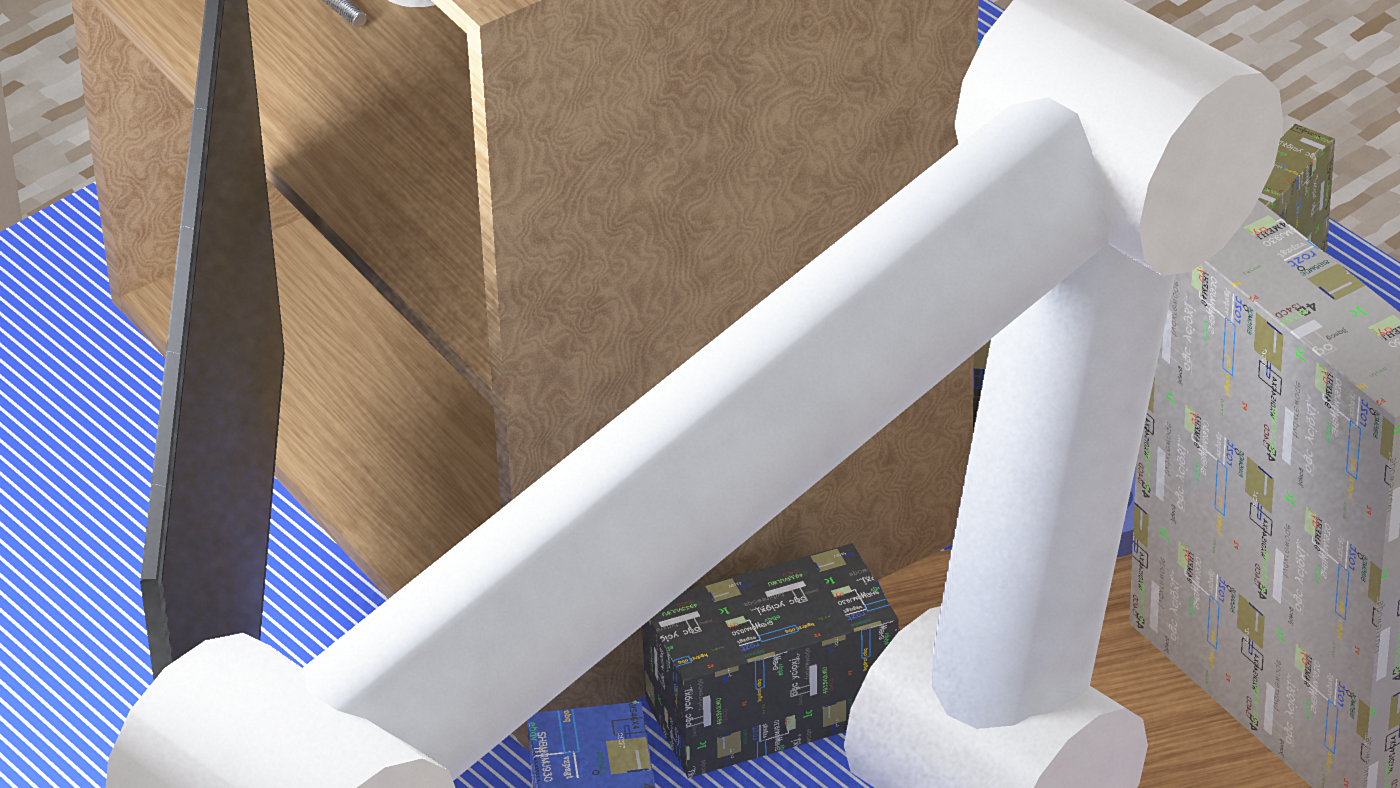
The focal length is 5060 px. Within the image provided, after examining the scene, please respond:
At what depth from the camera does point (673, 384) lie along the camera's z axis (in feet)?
7.578

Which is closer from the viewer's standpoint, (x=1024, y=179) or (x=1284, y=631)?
(x=1024, y=179)

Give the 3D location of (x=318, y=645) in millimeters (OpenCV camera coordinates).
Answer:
(-216, 143, 2869)

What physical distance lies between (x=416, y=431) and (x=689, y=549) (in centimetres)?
72.4

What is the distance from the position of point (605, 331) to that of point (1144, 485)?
33.6cm

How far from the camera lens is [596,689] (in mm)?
2804

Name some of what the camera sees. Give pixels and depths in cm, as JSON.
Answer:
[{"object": "box", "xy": [764, 658], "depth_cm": 274.4}]

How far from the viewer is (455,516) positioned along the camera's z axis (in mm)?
2928

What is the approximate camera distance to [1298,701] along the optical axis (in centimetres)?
273.8

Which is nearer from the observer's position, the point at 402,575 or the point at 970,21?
the point at 970,21

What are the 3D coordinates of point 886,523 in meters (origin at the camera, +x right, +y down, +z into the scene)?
(0.106, 0.073, 2.871)

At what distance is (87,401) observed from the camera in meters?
3.031

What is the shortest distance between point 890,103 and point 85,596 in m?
0.575

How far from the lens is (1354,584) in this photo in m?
2.639

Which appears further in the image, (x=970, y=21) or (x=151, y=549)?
(x=970, y=21)

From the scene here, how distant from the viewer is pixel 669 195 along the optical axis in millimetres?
2614

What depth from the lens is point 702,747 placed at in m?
2.770

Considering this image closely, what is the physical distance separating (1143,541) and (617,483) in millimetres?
612
